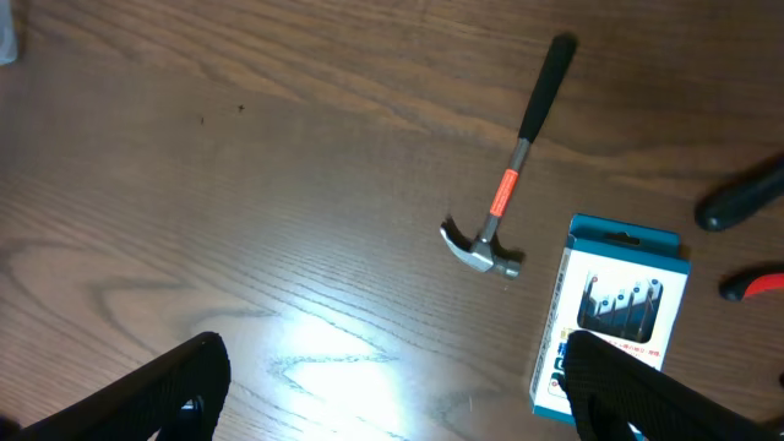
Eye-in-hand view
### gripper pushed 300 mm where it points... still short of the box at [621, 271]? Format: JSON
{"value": false}

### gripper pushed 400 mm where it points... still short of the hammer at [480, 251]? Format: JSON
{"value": false}

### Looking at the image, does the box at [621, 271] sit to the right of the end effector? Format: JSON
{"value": true}

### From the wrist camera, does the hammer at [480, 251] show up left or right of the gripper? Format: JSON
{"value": "right"}

